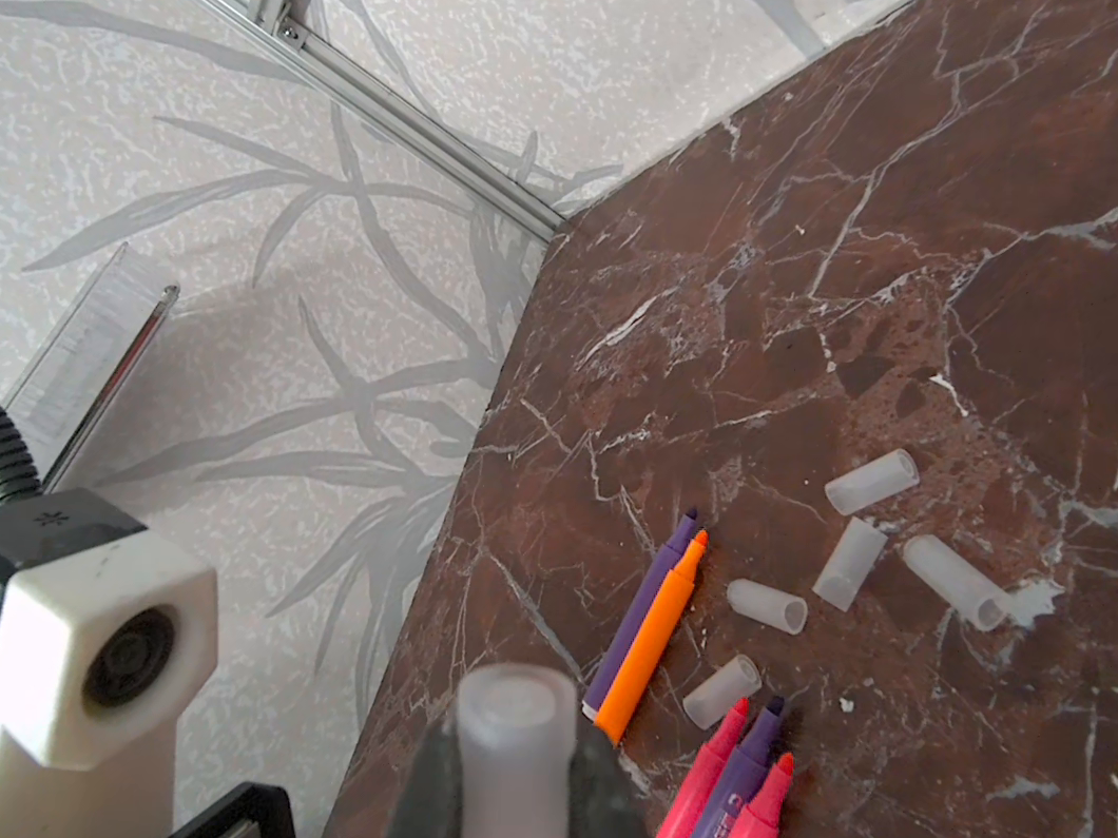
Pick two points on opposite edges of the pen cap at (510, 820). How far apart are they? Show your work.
True size ~ 1.1 cm
Edge pixels: (462, 820), (567, 820)
Size in the image = 567 - 462 = 105 px
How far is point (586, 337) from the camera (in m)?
0.649
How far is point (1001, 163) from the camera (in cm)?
34.7
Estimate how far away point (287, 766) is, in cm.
68.8
